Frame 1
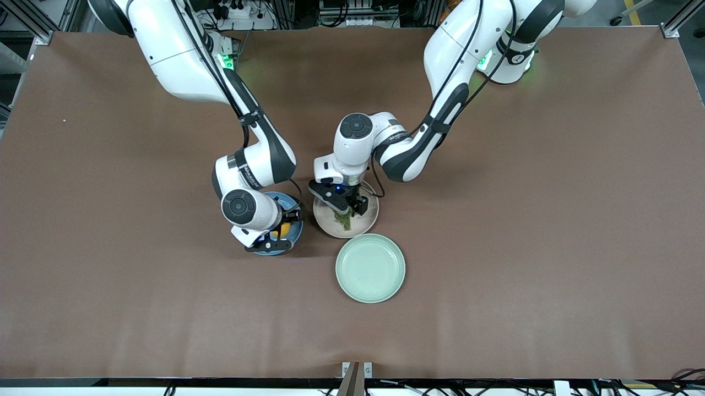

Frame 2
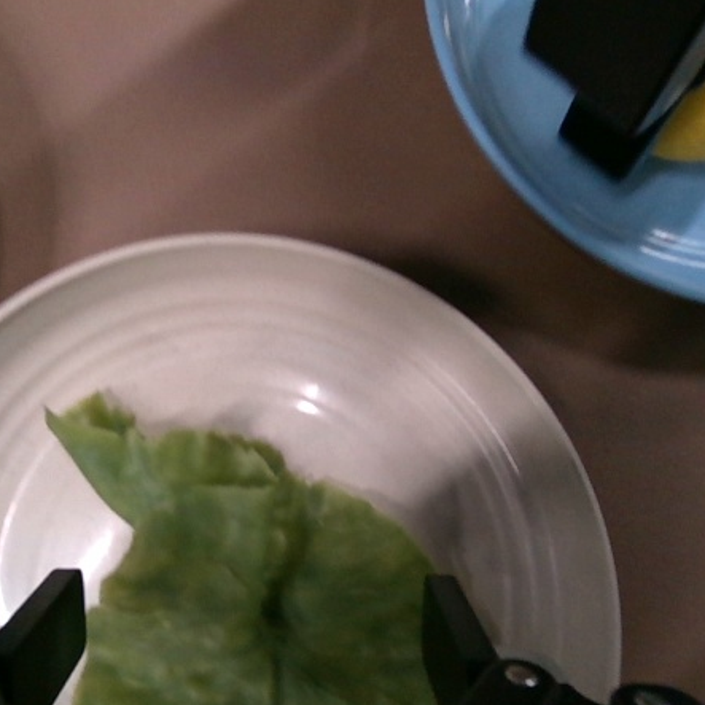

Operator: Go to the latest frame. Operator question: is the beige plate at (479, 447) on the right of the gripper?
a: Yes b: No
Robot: a: Yes
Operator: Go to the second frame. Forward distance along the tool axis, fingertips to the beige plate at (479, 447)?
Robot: 0.6 cm
